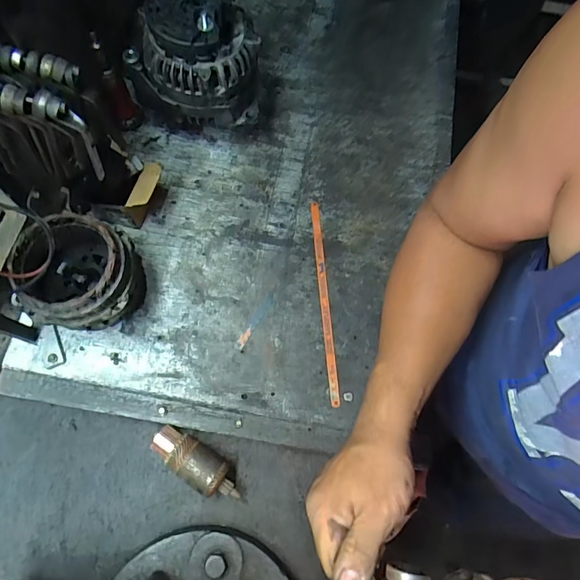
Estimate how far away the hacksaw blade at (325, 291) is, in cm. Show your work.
Endpoints: (313, 200), (335, 408)
True span ≈ 30.4 cm
Apparent span = √((335 − 313)² + (408 − 200)²) = 209 px
Focal length ≈ 410 px
Distance from the camera = focal length × true span ÷ apparent span = 410 × 30.4 ÷ 209 = 59.6 cm
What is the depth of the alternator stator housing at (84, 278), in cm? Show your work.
Endpoints: (5, 268), (143, 268)
True span ≈ 17.6 cm
Apparent span = 143 − 5 = 138 px
Distance from the camera = focal length × true span ÷ apparent span = 410 × 17.6 ÷ 138 = 52.3 cm
